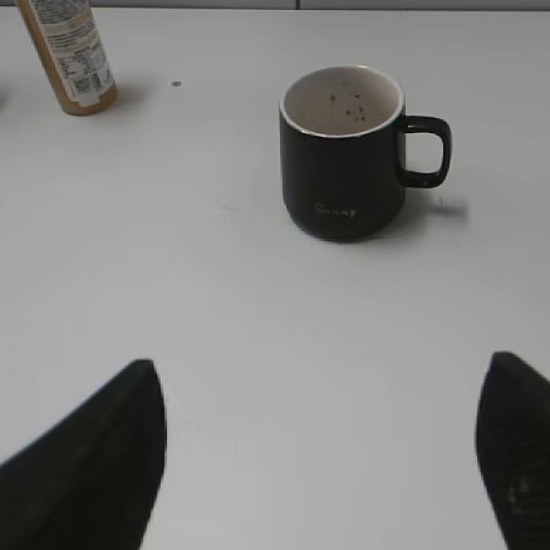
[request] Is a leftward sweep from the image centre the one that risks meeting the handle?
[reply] no
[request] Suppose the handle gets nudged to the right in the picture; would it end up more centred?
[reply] no
